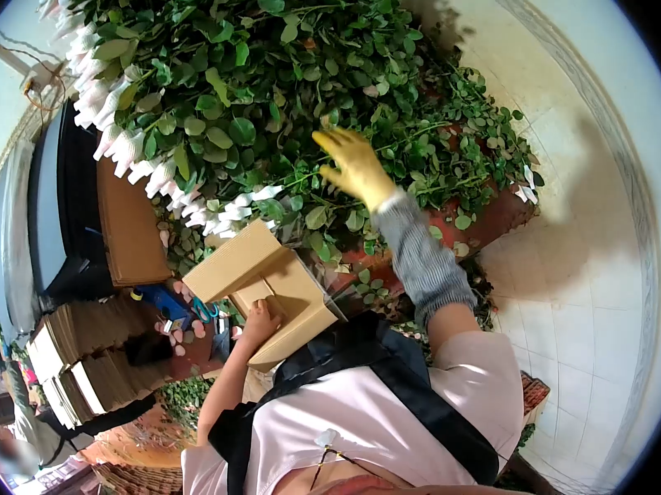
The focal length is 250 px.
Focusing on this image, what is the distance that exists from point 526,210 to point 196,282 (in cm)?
104.8

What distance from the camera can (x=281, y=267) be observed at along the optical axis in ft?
2.14

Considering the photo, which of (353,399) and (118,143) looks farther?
(118,143)

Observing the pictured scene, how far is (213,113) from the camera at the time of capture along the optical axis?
1.169 ft

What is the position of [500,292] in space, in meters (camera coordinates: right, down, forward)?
(1.014, 0.266, 1.244)

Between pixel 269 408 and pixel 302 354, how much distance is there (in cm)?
25.3

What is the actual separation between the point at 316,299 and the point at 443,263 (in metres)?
0.35

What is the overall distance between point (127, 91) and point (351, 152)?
0.39 metres

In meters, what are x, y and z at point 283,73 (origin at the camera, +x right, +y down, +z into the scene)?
(-0.084, -0.334, 0.396)

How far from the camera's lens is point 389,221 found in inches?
15.82

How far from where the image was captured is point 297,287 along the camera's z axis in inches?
25.73

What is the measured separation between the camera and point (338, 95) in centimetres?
48.7

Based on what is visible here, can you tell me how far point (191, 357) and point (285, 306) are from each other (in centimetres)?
36.4

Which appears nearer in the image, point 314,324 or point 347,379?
point 347,379

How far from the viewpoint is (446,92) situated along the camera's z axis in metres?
0.71

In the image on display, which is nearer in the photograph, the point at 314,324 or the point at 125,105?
the point at 125,105

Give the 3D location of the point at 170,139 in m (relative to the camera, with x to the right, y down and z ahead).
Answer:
(-0.274, -0.190, 0.348)

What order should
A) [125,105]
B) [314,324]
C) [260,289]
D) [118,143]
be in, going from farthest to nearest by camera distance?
[260,289], [314,324], [118,143], [125,105]

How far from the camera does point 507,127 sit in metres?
0.67

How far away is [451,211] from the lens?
69.0cm

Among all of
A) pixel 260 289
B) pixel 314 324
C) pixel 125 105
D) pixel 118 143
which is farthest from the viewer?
pixel 260 289

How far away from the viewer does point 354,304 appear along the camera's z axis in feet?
2.20

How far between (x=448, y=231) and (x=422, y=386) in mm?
577
